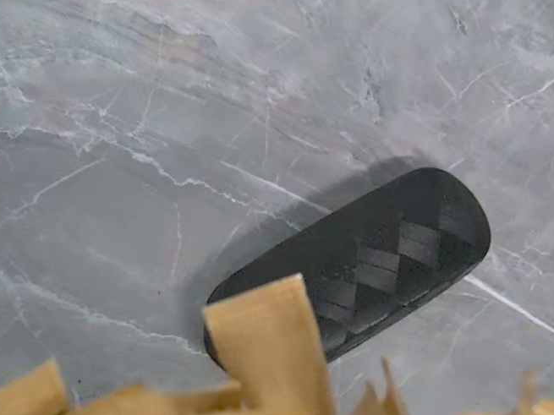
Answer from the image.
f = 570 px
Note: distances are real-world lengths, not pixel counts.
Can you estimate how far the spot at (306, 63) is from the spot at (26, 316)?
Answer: The vector from the spot at (26, 316) to the spot at (306, 63) has a length of 21.4 centimeters.
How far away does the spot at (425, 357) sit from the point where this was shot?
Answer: The spot at (425, 357) is at a depth of 29.5 centimeters.
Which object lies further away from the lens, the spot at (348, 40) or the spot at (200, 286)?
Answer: Checking the spot at (348, 40) against the spot at (200, 286), the farther from the camera turns out to be the spot at (348, 40).
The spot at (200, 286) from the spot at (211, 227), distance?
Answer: Measured point to point, the spot at (200, 286) and the spot at (211, 227) are 3.3 centimeters apart.
